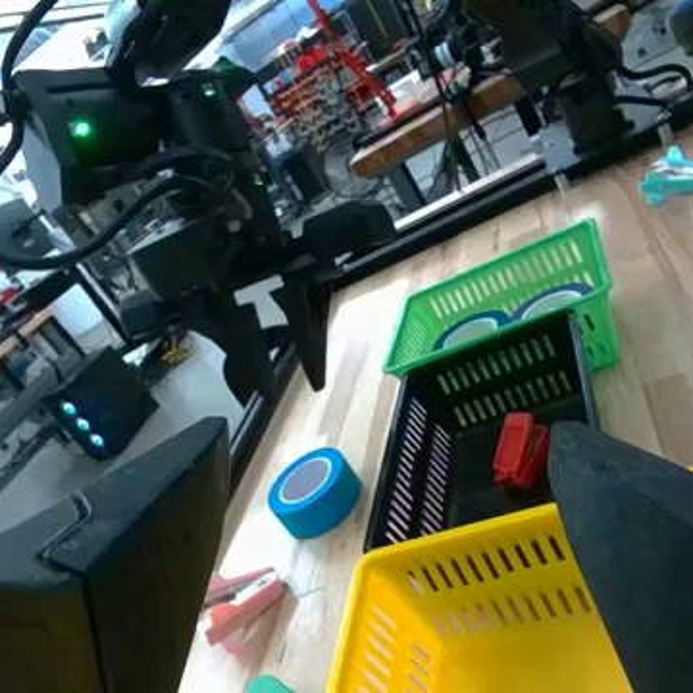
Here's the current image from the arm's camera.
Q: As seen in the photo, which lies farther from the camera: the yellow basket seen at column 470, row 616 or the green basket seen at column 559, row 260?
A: green basket
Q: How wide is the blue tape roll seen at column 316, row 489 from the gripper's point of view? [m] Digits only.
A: 0.058
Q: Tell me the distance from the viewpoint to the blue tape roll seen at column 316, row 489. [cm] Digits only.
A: 40.9
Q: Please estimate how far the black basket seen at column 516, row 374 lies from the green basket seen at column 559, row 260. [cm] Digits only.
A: 11.8
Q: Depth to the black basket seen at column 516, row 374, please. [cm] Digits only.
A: 38.4
